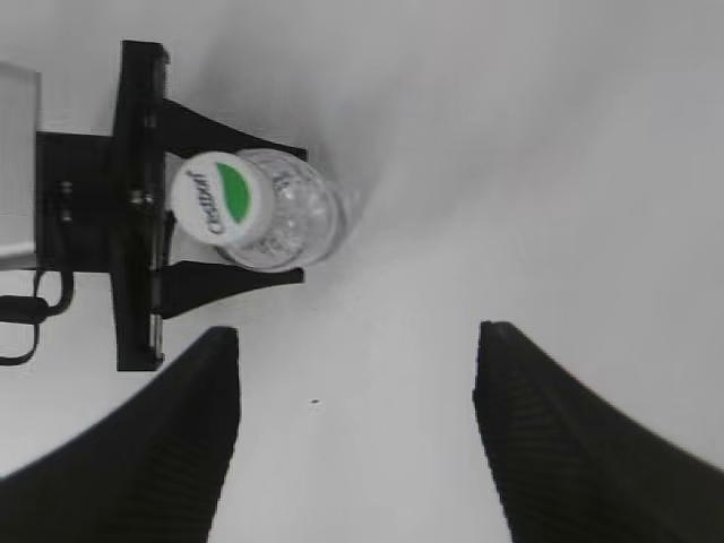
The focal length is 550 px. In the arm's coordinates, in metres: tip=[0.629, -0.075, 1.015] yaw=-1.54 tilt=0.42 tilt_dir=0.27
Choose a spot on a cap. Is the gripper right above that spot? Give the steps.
Cap: pixel (220, 194)
Going straight down, the gripper lands at: (391, 284)
Offset right in the image ≈ -0.052 m
Offset up in the image ≈ 0.044 m
Image right, in the arm's axes = (cos(yaw), sin(yaw)) = (cos(-1.54), sin(-1.54)) = (0.031, -1.000)
Image up, in the arm's axes = (-sin(yaw), cos(yaw)) = (1.000, 0.031)
Move = offset right × image right + offset up × image up = -0.052 × (0.031, -1.000) + 0.044 × (1.000, 0.031) = (0.042, 0.053) m
Goal = tip + move = (0.629, -0.075) + (0.042, 0.053) = (0.671, -0.022) m
Length of the move = √(0.042² + 0.053²) = 0.068 m
Lined up (within 0.02 m)? 0.068 ≥ 0.02, so no
